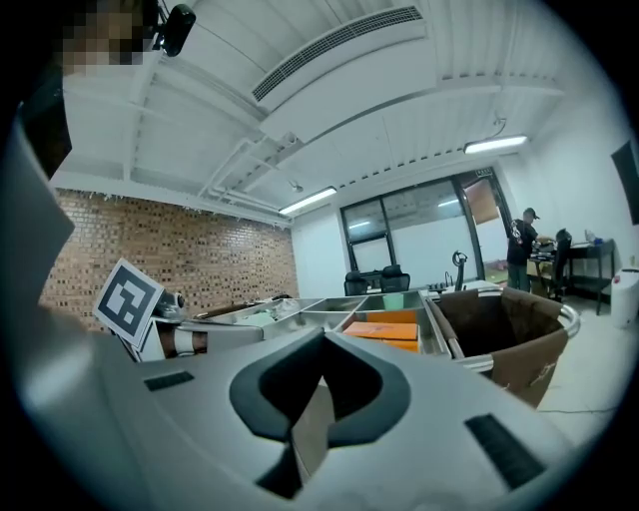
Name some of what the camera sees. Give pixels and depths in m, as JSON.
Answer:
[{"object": "orange box", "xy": [385, 328], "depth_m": 0.263}]

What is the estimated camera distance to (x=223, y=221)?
2.42 meters

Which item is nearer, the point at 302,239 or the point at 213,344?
the point at 213,344

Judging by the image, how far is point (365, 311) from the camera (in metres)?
0.41

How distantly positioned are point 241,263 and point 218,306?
868 mm

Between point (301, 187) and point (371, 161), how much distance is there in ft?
4.29

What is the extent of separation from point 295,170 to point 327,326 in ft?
8.10

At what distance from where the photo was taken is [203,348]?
11.6cm

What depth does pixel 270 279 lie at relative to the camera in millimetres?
3078

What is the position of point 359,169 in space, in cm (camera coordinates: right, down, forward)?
(72.1, -153.5, 248.9)

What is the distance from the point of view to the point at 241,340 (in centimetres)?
14.8

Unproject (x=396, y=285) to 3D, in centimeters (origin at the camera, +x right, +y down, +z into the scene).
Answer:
(110.7, 47.9, 201.2)

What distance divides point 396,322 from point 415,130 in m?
2.52

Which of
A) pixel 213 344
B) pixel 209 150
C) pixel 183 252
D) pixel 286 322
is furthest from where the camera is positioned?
pixel 183 252

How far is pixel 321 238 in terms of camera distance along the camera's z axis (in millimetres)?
3447

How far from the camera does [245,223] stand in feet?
9.27

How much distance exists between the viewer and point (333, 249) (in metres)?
3.28

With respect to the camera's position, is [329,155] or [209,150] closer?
[209,150]
